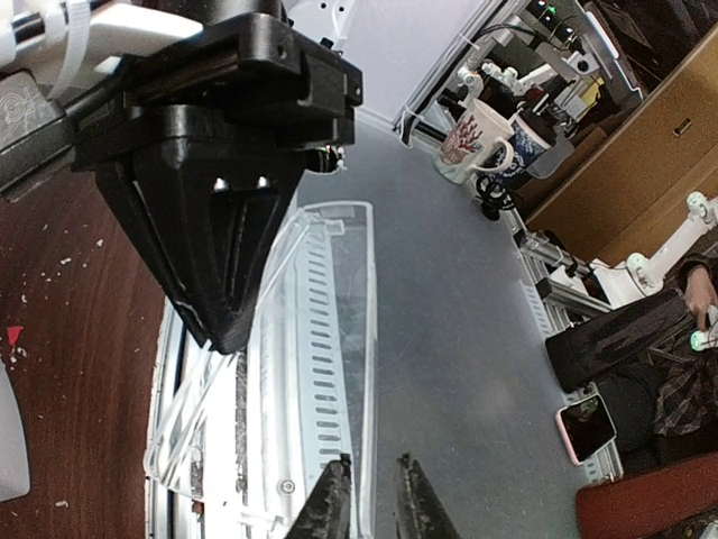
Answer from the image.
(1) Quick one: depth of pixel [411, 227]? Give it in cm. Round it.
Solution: around 49 centimeters
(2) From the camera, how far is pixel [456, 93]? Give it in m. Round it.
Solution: around 1.03 meters
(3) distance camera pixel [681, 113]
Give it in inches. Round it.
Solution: around 68 inches
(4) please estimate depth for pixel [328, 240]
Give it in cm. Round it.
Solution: around 39 centimeters
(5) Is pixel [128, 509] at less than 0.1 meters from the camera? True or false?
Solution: false
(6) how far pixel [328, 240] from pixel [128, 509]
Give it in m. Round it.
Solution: around 0.30 meters
